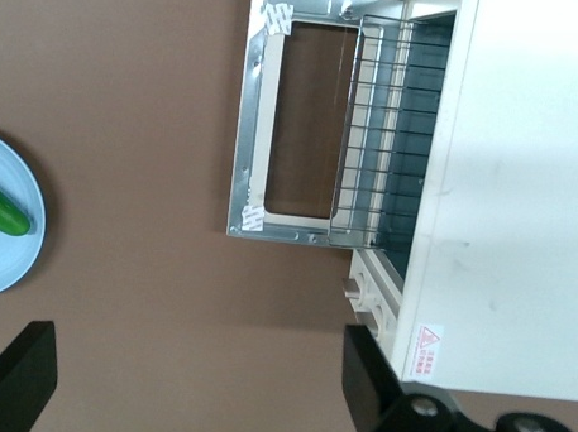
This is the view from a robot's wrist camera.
Is the gripper more to the left than the oven at column 524, row 182 is? (yes/no) -> Yes
How far forward is the oven at column 524, row 182, measured from the fingertips along where the gripper points? Answer in centimetres. Round it. Leave out the unit. -> 24
